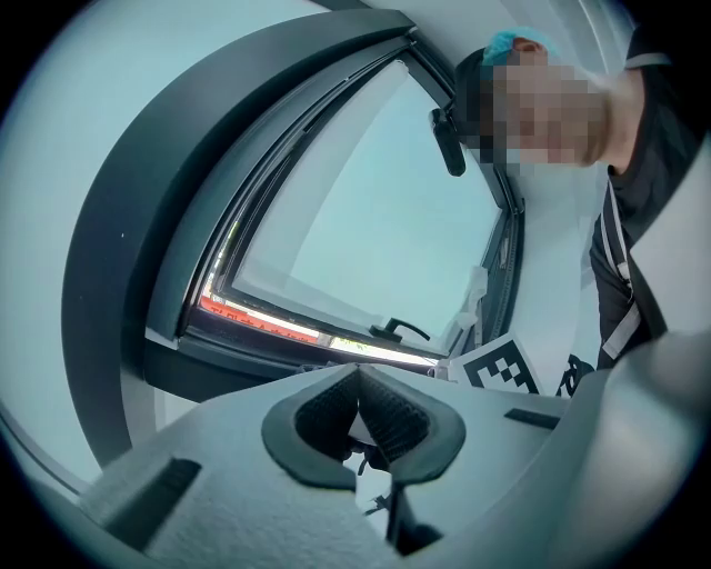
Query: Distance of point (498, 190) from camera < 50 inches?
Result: Yes.
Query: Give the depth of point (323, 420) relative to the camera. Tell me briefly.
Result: It's roughly 2.8 inches from the lens.
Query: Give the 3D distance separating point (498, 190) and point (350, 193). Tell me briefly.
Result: Somewhere around 28.2 inches.
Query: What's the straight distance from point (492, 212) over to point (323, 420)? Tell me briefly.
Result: Somewhere around 37.7 inches.
